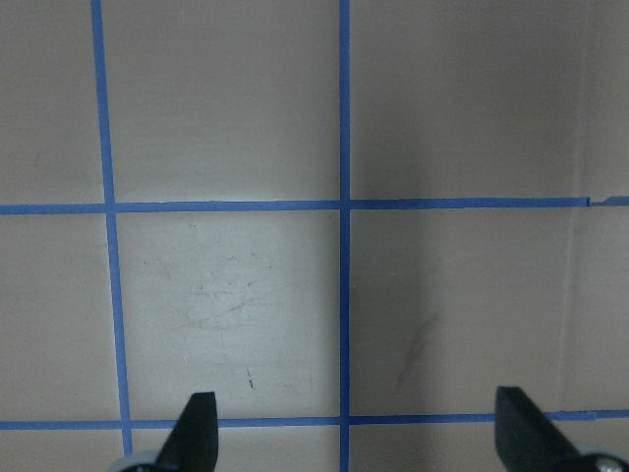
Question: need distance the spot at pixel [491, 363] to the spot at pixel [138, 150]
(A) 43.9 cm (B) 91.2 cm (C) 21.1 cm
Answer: (A)

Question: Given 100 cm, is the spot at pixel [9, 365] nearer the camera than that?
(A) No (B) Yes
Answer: (B)

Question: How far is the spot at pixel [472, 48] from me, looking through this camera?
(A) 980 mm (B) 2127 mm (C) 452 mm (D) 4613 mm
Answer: (C)

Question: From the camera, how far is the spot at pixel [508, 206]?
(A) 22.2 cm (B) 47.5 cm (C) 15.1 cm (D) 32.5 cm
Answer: (B)

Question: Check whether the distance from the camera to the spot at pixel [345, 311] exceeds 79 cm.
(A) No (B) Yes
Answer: (A)

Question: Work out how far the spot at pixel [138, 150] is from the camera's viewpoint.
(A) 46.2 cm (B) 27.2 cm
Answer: (A)

